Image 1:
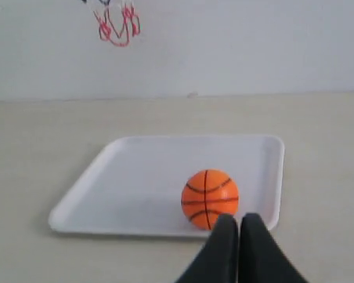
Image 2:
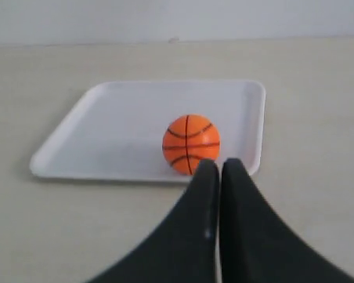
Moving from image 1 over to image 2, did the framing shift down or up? Down
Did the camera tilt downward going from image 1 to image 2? Yes
